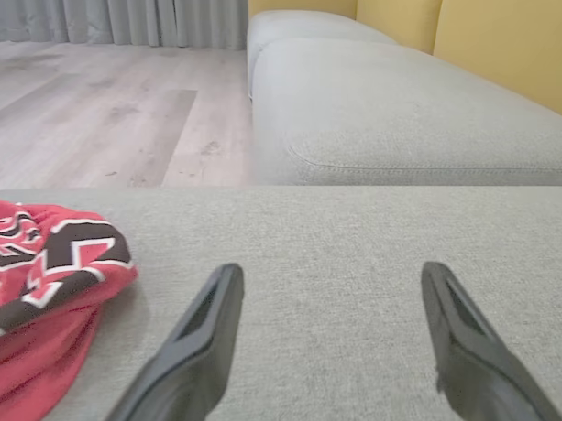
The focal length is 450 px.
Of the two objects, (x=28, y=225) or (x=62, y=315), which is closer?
(x=62, y=315)

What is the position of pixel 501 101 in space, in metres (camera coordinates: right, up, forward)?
(0.412, 0.206, 0.809)

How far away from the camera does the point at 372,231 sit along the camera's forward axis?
1.037 ft

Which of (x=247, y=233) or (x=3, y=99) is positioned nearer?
(x=247, y=233)

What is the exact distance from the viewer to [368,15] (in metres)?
2.369

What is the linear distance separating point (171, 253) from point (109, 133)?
1551mm

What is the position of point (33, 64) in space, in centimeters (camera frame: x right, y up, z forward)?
(-138.3, 81.9, 272.1)

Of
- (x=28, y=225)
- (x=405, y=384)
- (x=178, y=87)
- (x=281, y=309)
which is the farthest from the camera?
(x=178, y=87)

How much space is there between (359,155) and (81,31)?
3.473 meters

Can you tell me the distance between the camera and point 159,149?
5.149ft

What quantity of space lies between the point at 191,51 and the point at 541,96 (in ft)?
9.404

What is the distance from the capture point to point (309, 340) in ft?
0.705

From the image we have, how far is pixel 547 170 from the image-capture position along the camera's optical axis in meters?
0.596

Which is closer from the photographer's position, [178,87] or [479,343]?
[479,343]

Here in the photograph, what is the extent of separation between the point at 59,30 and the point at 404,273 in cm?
382.7

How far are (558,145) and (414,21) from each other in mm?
1219

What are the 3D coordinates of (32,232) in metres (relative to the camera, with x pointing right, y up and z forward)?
(-0.141, -0.013, 0.270)

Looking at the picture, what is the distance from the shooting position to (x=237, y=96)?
7.454 feet

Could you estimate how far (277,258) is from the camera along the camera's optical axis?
281 mm

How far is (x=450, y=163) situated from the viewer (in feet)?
1.923

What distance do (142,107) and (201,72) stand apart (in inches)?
31.02

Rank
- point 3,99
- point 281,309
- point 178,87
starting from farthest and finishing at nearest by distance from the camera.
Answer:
point 178,87 > point 3,99 > point 281,309

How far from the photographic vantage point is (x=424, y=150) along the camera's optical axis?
0.598 metres
